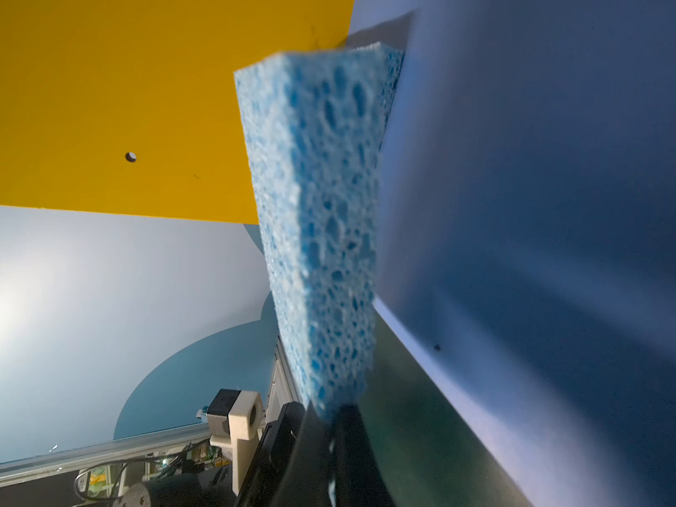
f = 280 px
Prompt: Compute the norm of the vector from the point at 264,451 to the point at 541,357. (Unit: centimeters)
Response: Looks like 33 centimeters.

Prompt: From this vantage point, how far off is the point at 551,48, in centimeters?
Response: Close to 8 centimeters.

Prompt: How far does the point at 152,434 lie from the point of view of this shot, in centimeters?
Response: The point at 152,434 sits about 80 centimeters away.

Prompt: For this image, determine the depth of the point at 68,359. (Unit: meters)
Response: About 0.62 meters from the camera.

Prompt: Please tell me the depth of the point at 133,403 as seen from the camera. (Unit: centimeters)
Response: It's roughly 73 centimeters from the lens.

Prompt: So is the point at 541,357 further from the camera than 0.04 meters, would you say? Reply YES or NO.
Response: YES.

